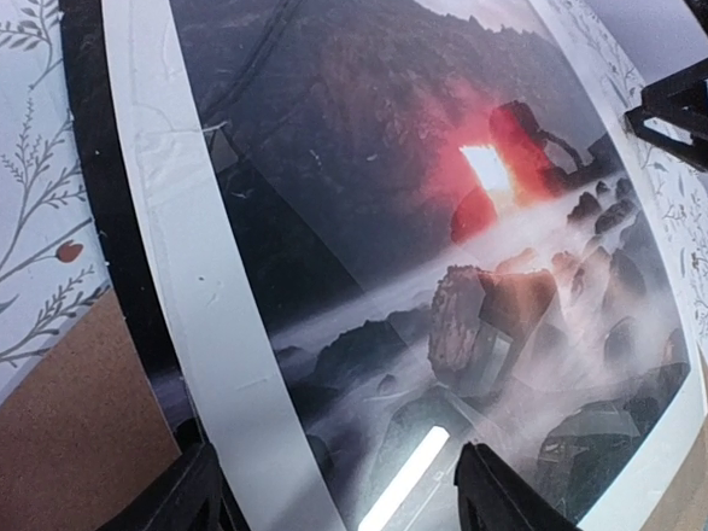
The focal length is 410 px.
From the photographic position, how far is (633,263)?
20.8 cm

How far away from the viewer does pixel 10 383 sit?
0.261 ft

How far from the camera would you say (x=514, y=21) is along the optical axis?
22.3cm

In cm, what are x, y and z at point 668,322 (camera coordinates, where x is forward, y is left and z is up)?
(21.9, -21.1, -3.9)

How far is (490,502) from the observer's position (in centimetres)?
7.4

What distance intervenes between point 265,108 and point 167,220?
0.168ft

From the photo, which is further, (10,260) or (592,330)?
(592,330)

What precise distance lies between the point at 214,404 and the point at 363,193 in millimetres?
81

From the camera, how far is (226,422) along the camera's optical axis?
3.94 inches

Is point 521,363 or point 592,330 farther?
point 592,330

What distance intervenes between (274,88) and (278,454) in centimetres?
11.7

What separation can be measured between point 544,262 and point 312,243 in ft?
0.35

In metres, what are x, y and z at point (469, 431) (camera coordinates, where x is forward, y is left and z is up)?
(0.131, -0.040, -0.057)

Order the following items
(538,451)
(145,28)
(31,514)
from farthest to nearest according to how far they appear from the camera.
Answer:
(538,451) → (145,28) → (31,514)

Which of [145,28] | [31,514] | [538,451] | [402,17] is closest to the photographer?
[31,514]

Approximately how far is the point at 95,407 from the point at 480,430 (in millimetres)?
122

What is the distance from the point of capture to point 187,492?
0.236 feet

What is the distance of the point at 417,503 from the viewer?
4.60 inches

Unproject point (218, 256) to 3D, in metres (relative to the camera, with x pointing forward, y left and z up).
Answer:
(0.111, 0.038, 0.002)

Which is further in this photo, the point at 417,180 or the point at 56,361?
the point at 417,180

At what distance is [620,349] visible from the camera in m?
0.18

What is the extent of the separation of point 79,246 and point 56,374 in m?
0.04

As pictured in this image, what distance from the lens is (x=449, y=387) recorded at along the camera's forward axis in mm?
132
